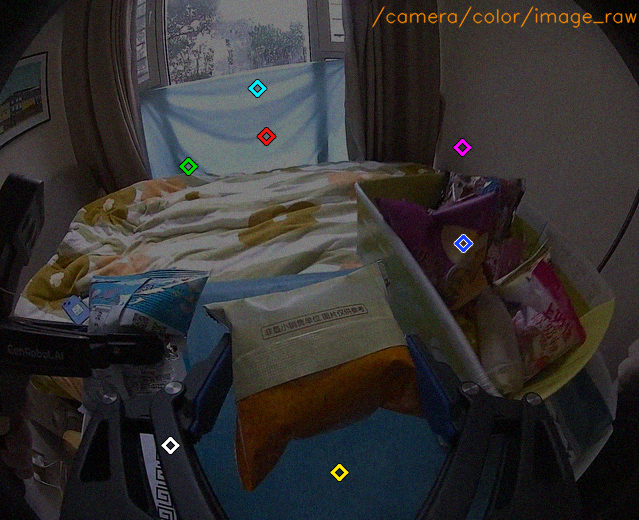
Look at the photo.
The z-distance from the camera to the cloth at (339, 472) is six inches.
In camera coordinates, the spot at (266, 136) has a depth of forty-eight inches.
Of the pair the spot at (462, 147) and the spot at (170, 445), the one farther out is the spot at (462, 147).
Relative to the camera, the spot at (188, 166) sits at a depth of forty-nine inches.
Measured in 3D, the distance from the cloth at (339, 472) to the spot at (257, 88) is fifty-nine inches.
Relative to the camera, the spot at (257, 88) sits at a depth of forty inches.
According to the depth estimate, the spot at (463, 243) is seven inches from the camera.
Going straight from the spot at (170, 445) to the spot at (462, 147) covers fifty-four inches.
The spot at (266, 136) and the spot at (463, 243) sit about fifty-three inches from each other.
